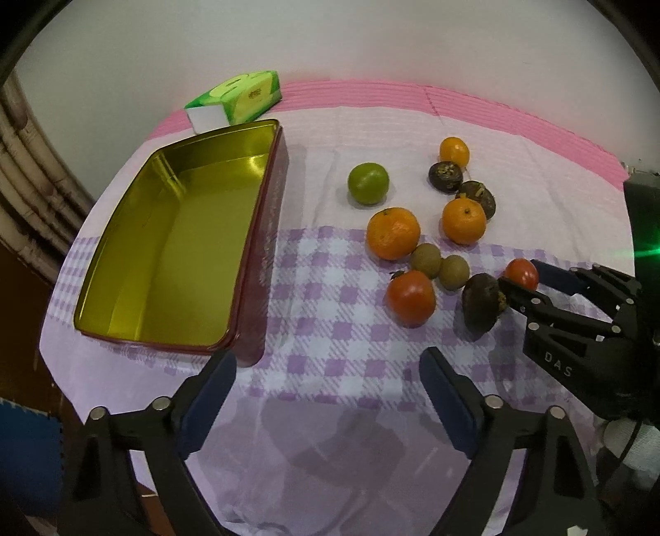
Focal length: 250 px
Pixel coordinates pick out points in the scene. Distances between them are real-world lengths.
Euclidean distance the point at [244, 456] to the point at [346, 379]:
8.8cm
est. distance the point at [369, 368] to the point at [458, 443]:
9.2cm
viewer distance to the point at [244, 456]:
13.2cm
